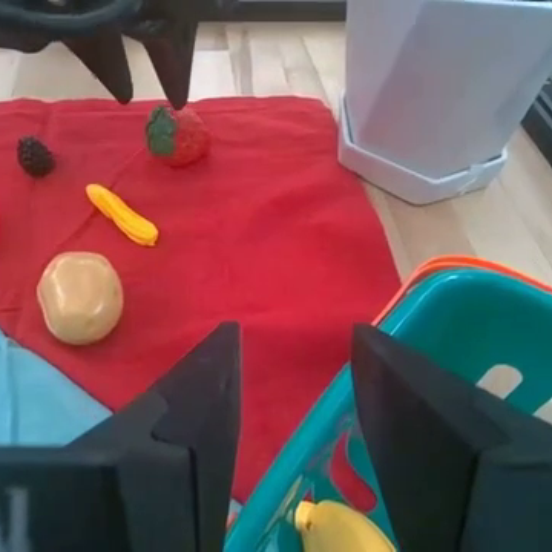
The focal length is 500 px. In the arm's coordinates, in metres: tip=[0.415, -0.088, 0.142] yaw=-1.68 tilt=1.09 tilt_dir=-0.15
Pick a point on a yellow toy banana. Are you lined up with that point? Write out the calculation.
Yellow toy banana: pixel (338, 529)
Where the gripper would land if it went straight down: (267, 446)
Offset right in the image ≈ 0.035 m
Offset up in the image ≈ -0.002 m
Image right, in the arm's axes = (cos(yaw), sin(yaw)) = (cos(-1.68), sin(-1.68)) = (-0.109, -0.994)
Image up, in the arm's axes = (-sin(yaw), cos(yaw)) = (0.994, -0.109)
Move = offset right × image right + offset up × image up = 0.035 × (-0.109, -0.994) + (-0.002) × (0.994, -0.109) = (-0.006, -0.035) m
Target = tip + move = (0.415, -0.088) + (-0.006, -0.035) = (0.409, -0.123) m
Length of the move = √((-0.006)² + (-0.035)²) = 0.036 m
Lined up (within 0.02 m)? 0.036 ≥ 0.02, so no
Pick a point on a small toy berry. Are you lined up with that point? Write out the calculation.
Small toy berry: pixel (37, 163)
Where the gripper would land if it went straight down: (267, 446)
Offset right in the image ≈ -0.145 m
Offset up in the image ≈ 0.228 m
Image right, in the arm's axes = (cos(yaw), sin(yaw)) = (cos(-1.68), sin(-1.68)) = (-0.109, -0.994)
Image up, in the arm's axes = (-sin(yaw), cos(yaw)) = (0.994, -0.109)
Move = offset right × image right + offset up × image up = -0.145 × (-0.109, -0.994) + 0.228 × (0.994, -0.109) = (0.242, 0.119) m
Target = tip + move = (0.415, -0.088) + (0.242, 0.119) = (0.657, 0.031) m
Length of the move = √(0.242² + 0.119²) = 0.270 m
Lined up (within 0.02 m)? 0.270 ≥ 0.02, so no
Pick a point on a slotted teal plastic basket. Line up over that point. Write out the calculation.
Slotted teal plastic basket: pixel (500, 331)
Where the gripper would land if it went straight down: (267, 446)
Offset right in the image ≈ 0.105 m
Offset up in the image ≈ 0.064 m
Image right, in the arm's axes = (cos(yaw), sin(yaw)) = (cos(-1.68), sin(-1.68)) = (-0.109, -0.994)
Image up, in the arm's axes = (-sin(yaw), cos(yaw)) = (0.994, -0.109)
Move = offset right × image right + offset up × image up = 0.105 × (-0.109, -0.994) + 0.064 × (0.994, -0.109) = (0.052, -0.111) m
Target = tip + move = (0.415, -0.088) + (0.052, -0.111) = (0.467, -0.199) m
Length of the move = √(0.052² + (-0.111)²) = 0.123 m
Lined up to begin with (within 0.02 m)? 0.123 ≥ 0.02, so no
